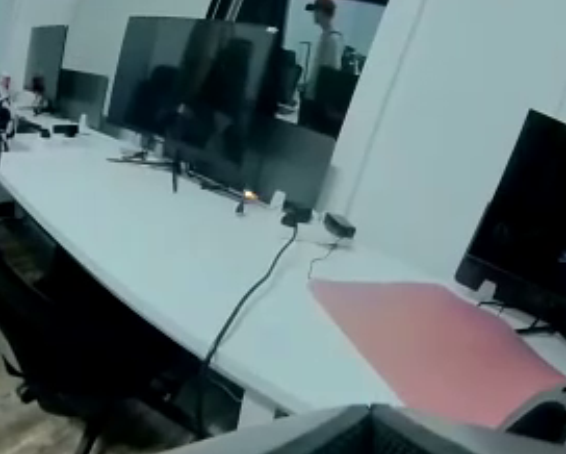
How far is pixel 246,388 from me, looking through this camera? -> 33.8 centimeters.
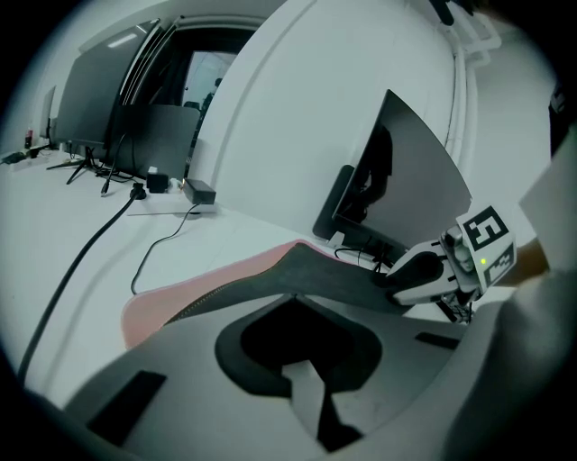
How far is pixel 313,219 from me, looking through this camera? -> 51.1 centimeters.
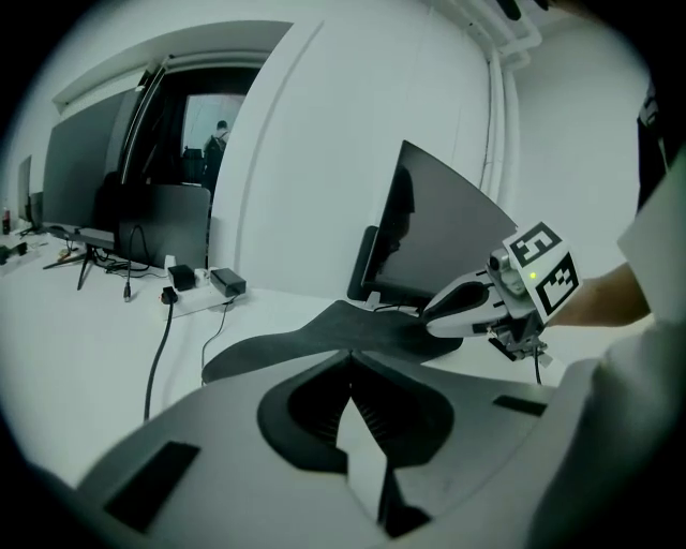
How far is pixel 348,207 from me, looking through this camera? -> 52.0 centimeters.
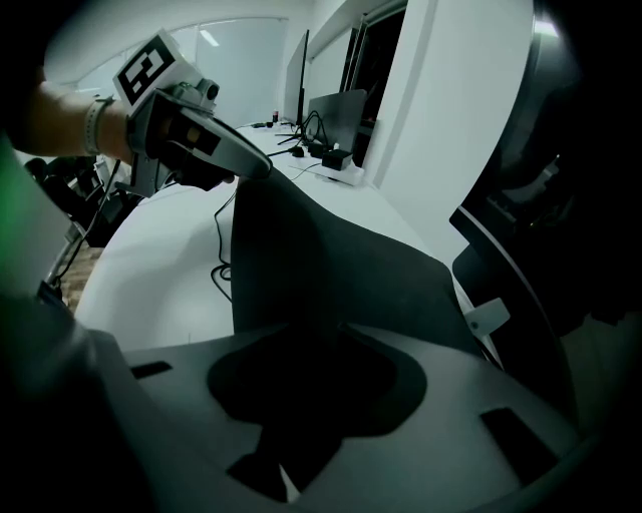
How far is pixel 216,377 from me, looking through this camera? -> 3.5 centimeters.
